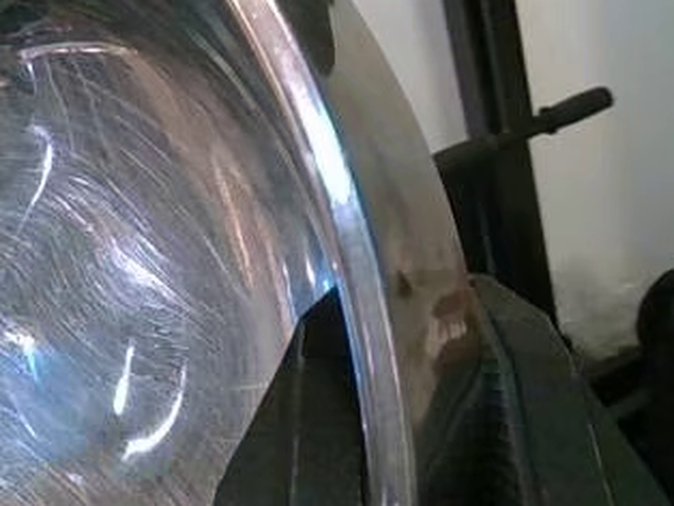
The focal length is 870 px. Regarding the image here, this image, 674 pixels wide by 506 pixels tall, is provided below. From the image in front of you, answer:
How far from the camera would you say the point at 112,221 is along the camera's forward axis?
125mm

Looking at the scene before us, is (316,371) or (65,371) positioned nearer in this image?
(316,371)

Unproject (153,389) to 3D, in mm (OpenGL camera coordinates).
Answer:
(-27, -20, -127)

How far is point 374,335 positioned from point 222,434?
0.192ft

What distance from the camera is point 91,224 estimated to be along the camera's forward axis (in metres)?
0.13

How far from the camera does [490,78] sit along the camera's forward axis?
0.86 metres

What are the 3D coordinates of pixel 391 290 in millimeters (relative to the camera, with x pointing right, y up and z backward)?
(4, -3, -68)

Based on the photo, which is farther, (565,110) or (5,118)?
(565,110)

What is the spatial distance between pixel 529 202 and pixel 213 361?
0.85 metres

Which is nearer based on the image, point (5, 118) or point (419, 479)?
point (419, 479)

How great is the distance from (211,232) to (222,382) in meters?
0.02

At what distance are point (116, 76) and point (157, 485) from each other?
5.9 centimetres

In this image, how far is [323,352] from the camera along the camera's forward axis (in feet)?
0.27

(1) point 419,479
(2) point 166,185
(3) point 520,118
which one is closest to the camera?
(1) point 419,479

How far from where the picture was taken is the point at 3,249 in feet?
0.46

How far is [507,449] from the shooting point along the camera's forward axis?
7.3 centimetres

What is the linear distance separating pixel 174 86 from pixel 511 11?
77.4 centimetres

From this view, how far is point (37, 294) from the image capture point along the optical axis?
0.14 metres

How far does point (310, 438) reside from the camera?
0.239 feet

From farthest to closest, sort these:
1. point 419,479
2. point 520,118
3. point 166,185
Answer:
point 520,118, point 166,185, point 419,479

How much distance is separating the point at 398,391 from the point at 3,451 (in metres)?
0.10

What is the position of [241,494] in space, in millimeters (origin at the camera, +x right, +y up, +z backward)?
(-8, -19, -71)

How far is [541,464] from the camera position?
7.1 centimetres
